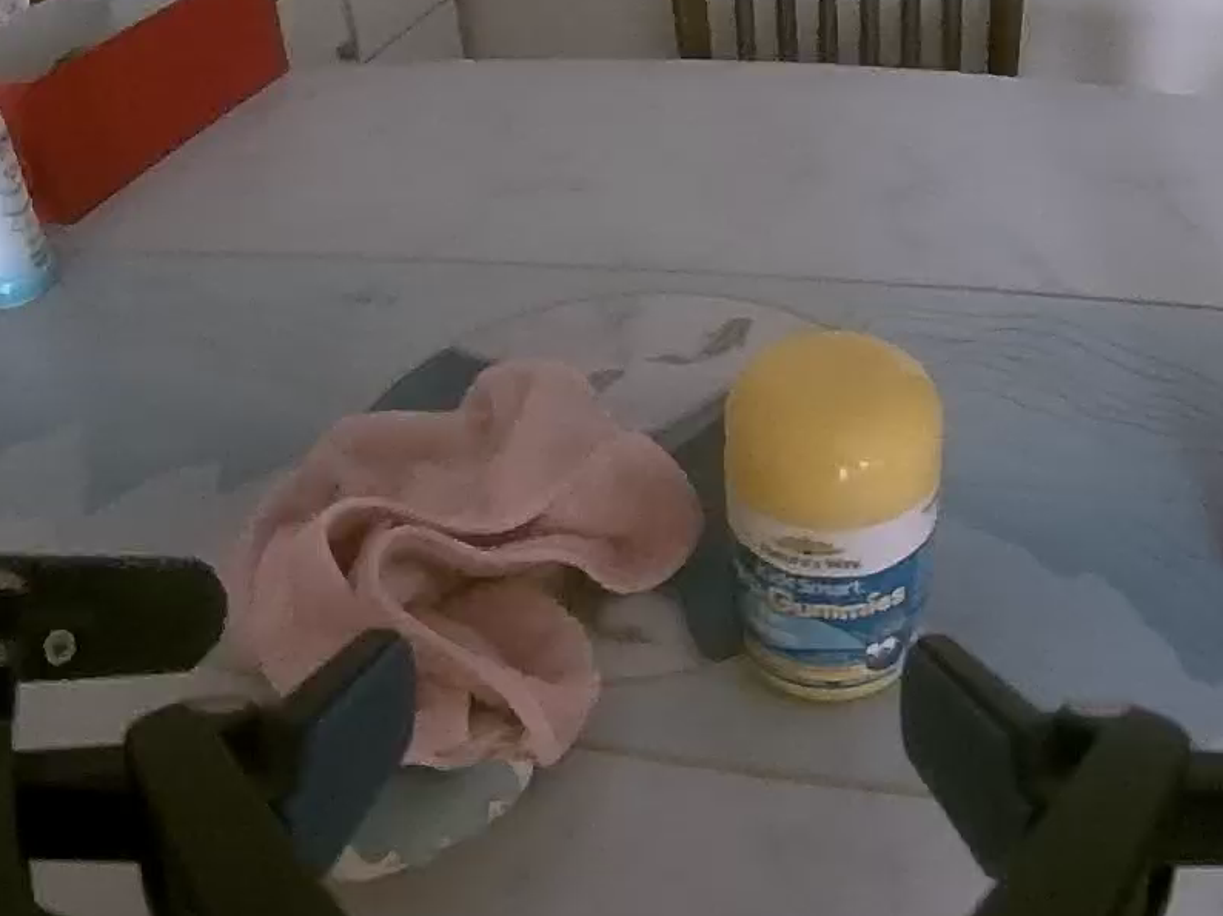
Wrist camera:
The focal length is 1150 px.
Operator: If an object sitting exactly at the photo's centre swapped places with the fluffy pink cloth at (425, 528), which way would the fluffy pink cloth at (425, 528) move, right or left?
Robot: right
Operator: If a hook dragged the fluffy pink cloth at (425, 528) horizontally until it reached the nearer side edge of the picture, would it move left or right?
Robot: left
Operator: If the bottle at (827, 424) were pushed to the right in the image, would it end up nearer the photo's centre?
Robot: no
